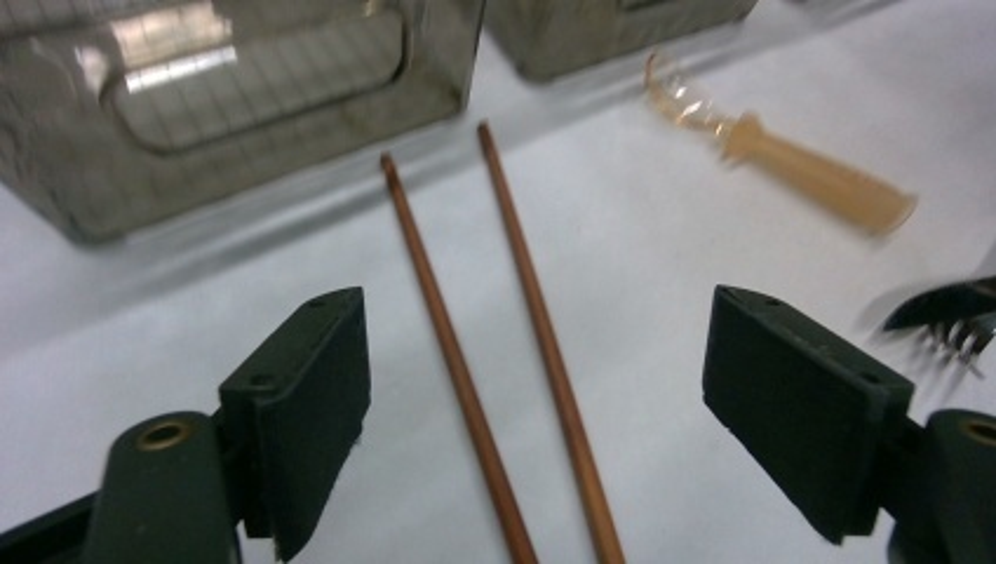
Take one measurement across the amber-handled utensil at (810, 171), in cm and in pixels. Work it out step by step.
True size: about 12.8 cm
Endpoints: (645, 79), (901, 223)
Size in pixels = sqrt((901 - 645)^2 + (223 - 79)^2) = 294 px
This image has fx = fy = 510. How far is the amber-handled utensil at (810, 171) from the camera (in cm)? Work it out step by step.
Distance from the camera = focal length * true size / size in pixels = 510 * 12.8 / 294 = 22.2 cm
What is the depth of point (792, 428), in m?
0.08
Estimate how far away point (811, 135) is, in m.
0.25
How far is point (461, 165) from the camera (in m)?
0.20
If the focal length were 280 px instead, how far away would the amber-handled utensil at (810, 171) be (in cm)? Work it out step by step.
Distance from the camera = focal length * true size / size in pixels = 280 * 12.8 / 294 = 12.2 cm
